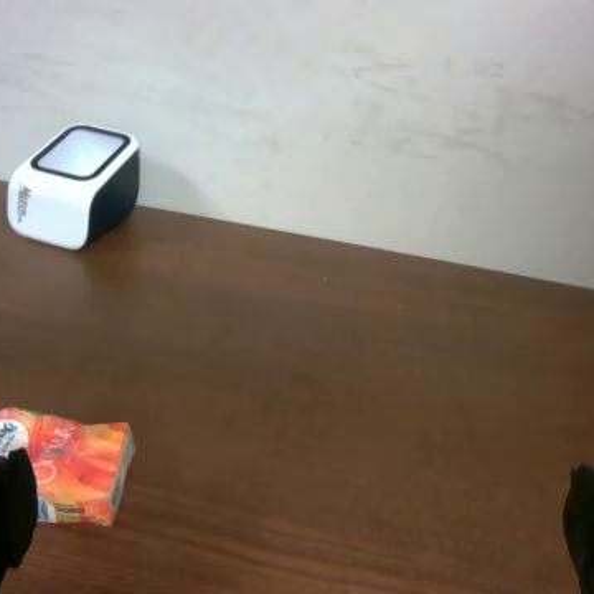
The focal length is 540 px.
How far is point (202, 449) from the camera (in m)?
0.325
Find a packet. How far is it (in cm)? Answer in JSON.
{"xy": [81, 452], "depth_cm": 27.6}
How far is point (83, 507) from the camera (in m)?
0.259
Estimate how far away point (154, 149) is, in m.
0.607
